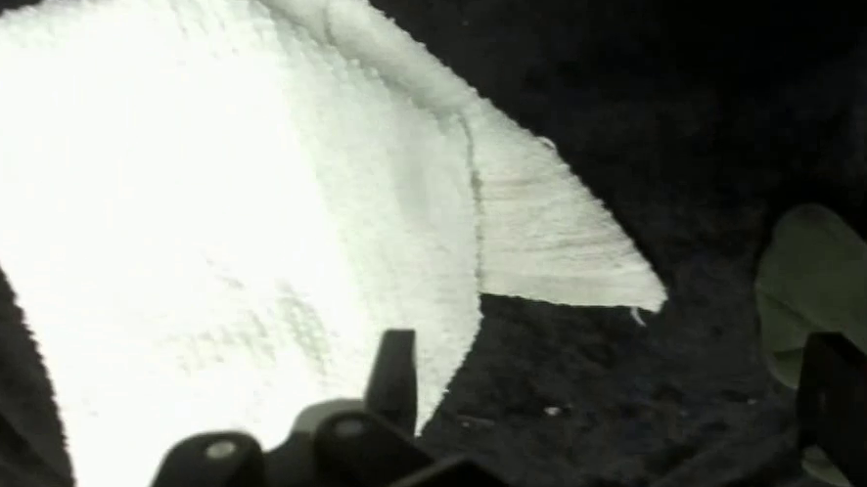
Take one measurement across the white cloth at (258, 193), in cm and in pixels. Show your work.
Actual size ≈ 14.6 cm
Edge pixels: (23, 311), (472, 88)
Size in pixels = √((472 − 23)² + (311 − 88)²) = 501 px
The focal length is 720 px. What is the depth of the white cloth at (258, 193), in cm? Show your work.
Distance from the camera = focal length × actual size / size in pixels = 720 × 14.6 / 501 = 21.0 cm
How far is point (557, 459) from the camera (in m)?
0.290
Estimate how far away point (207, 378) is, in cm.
21.2
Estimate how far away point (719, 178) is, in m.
0.229
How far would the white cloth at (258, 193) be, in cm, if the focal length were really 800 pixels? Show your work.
Distance from the camera = focal length × actual size / size in pixels = 800 × 14.6 / 501 = 23.3 cm
